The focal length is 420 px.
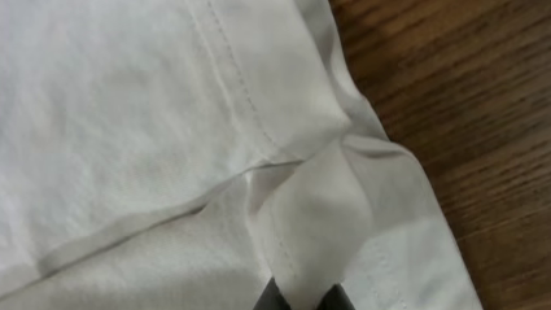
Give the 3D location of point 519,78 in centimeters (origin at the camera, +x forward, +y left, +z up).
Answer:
(9.1, -5.6, 1.7)

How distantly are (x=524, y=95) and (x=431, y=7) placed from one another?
0.030 metres

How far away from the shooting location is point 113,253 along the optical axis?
0.129 meters

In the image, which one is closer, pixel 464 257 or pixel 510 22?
pixel 510 22

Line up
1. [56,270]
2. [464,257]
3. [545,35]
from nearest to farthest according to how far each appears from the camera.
1. [545,35]
2. [464,257]
3. [56,270]

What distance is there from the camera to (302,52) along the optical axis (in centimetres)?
9.7

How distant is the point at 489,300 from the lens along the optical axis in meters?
0.110

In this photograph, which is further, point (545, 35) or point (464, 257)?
point (464, 257)

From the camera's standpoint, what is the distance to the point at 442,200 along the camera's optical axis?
104 mm

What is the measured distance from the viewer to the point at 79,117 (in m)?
0.116

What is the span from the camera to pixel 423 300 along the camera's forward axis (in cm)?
11.3

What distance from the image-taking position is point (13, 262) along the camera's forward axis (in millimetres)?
138

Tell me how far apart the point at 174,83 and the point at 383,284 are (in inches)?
3.01

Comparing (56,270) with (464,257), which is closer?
(464,257)

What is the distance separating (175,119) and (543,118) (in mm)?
90

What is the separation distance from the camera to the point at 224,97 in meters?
0.105

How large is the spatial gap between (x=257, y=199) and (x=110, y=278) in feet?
0.182

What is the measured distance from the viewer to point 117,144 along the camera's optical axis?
0.116 metres

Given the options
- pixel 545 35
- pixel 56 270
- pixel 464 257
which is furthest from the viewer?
pixel 56 270

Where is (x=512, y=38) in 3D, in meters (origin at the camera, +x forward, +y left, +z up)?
(0.088, -0.053, 0.026)

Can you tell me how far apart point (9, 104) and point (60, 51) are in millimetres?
23

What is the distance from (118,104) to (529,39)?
0.331 ft

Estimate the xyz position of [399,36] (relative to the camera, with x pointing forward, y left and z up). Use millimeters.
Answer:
(94, -29, 27)
